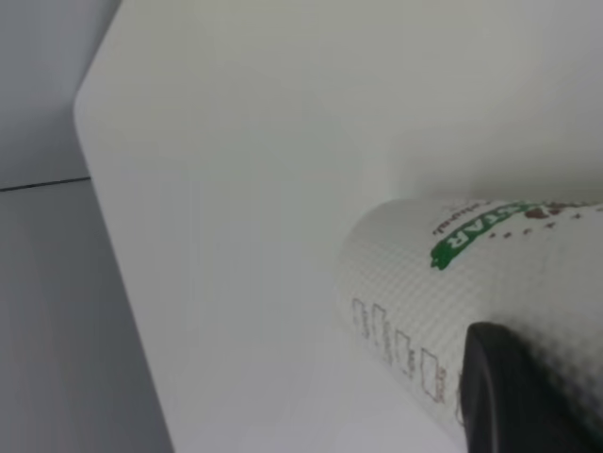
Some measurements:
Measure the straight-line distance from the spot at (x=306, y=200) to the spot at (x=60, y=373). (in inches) 17.8 inches
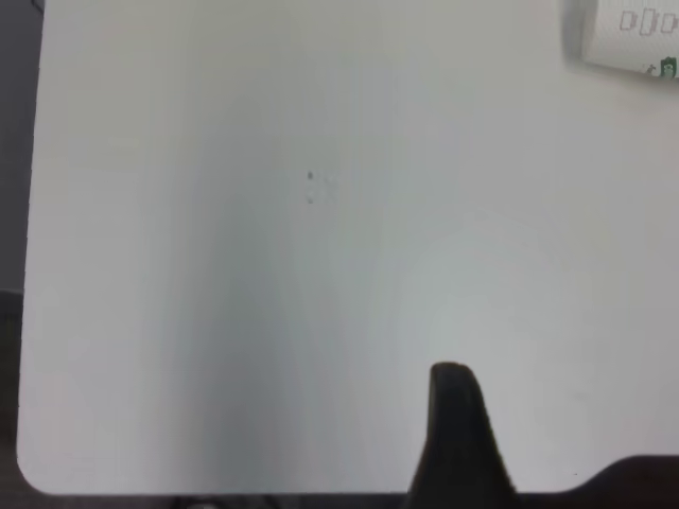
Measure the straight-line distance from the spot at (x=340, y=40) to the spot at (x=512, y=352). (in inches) 11.1 inches
